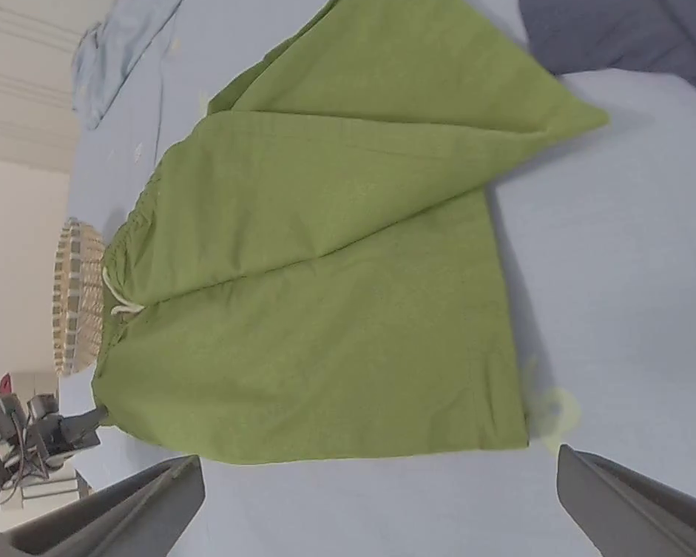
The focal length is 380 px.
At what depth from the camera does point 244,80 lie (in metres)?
0.30

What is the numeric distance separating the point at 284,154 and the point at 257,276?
9.4cm

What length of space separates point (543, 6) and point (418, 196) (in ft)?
0.39

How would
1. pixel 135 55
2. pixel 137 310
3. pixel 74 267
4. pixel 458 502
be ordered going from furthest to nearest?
pixel 135 55 > pixel 74 267 > pixel 137 310 > pixel 458 502

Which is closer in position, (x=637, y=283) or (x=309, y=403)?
(x=637, y=283)

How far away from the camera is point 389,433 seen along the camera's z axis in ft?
0.63

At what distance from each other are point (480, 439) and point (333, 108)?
207mm

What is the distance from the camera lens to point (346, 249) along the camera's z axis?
0.23 m

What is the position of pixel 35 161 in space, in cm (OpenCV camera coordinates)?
(-186.5, -68.2, 186.0)

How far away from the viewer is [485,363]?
0.16m

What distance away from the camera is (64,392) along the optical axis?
927 millimetres

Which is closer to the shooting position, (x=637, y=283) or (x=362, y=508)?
(x=637, y=283)

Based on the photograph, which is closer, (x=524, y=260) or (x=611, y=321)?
(x=611, y=321)

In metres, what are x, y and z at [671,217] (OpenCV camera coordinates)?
(0.127, -0.024, 0.120)

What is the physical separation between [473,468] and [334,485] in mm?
100

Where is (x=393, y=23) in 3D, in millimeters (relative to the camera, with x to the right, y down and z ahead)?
(26, -155, 205)

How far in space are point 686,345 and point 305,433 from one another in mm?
210

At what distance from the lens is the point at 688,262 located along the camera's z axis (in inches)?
4.52

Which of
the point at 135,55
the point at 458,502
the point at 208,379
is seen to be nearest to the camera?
the point at 458,502

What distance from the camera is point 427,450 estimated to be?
0.576 feet

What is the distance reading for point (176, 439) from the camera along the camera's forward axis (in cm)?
32.4

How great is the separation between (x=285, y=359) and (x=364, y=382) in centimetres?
7.2

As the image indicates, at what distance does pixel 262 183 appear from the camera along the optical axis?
0.27m
